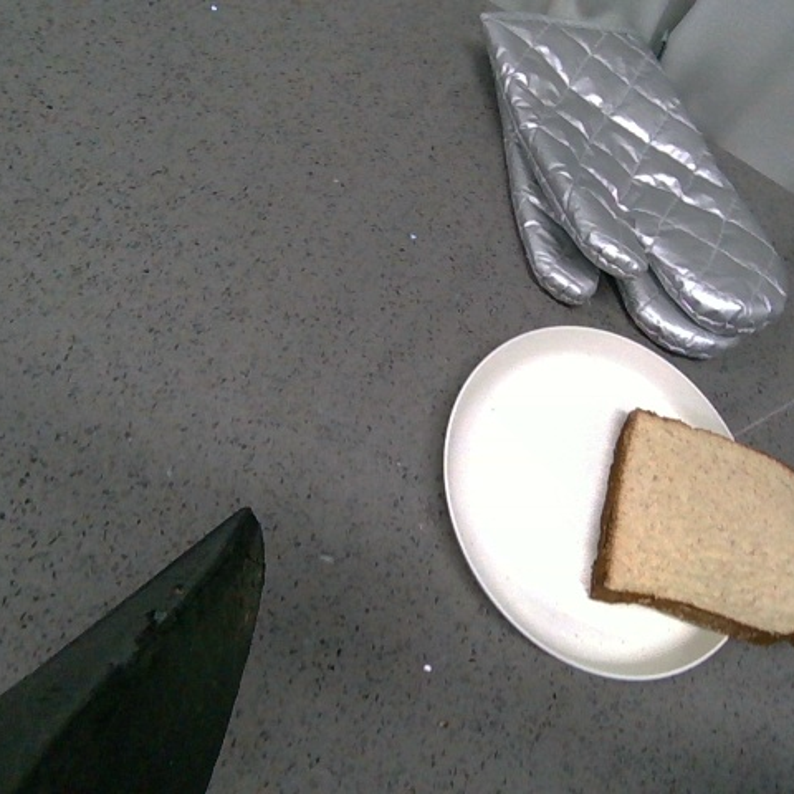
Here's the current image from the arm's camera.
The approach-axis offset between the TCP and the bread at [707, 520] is 19 cm.
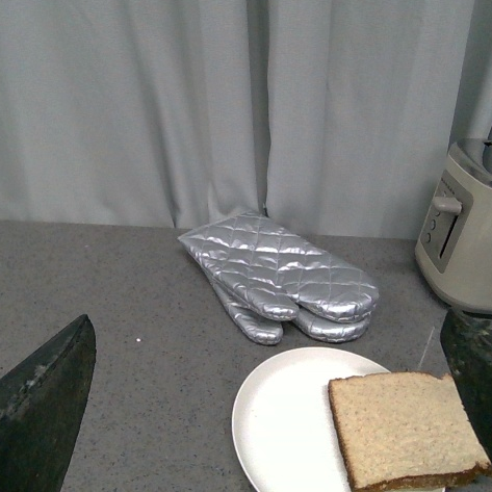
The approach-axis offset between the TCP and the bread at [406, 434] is 16 cm.
